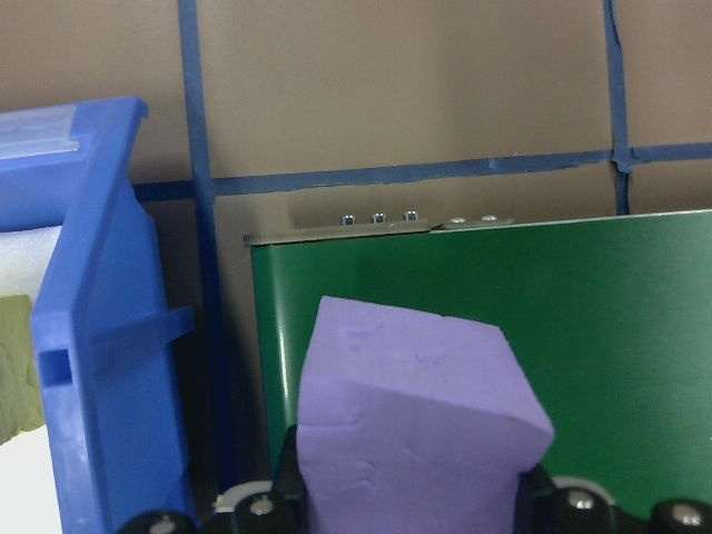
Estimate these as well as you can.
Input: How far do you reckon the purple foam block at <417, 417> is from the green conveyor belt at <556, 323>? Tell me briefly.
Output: Somewhere around 12.7 cm.
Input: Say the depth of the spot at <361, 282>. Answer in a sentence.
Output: It's about 22.3 cm away.
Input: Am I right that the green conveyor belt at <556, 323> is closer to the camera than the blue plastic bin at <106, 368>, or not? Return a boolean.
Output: False
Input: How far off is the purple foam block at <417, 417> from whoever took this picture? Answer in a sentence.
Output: The depth is 12.5 cm.
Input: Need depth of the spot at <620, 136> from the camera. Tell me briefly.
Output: About 30.1 cm from the camera.
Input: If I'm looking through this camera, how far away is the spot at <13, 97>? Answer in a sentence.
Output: The camera is 27.8 cm from the spot at <13, 97>.
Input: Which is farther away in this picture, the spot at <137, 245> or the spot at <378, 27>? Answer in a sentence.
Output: The farther one is the spot at <378, 27>.
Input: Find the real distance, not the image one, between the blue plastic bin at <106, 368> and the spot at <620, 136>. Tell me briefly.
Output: approx 29.2 cm
